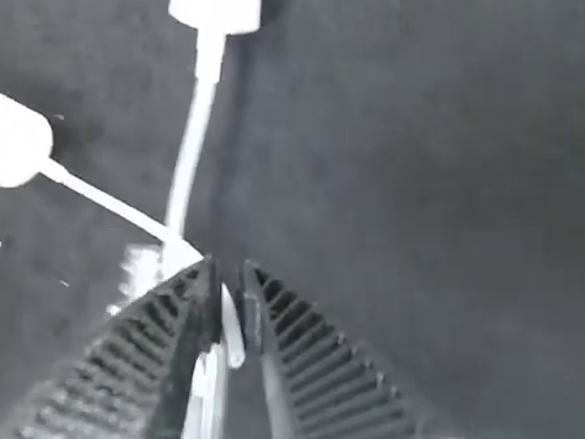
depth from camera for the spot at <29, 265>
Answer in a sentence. The spot at <29, 265> is at a depth of 18.3 cm.
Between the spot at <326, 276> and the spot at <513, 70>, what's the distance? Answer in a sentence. As the crow flies, the spot at <326, 276> to the spot at <513, 70> is 7.8 cm.
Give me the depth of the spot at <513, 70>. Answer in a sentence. From where the picture was taken, the spot at <513, 70> is about 16.6 cm away.
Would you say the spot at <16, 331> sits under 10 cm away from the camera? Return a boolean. False
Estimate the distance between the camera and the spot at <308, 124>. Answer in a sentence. The spot at <308, 124> lies at roughly 17.2 cm from the camera.
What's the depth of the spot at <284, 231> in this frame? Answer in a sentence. From the viewpoint of this photo, the spot at <284, 231> is 17.5 cm away.
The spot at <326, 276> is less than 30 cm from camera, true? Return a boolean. True
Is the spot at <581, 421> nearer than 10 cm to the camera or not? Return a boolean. False
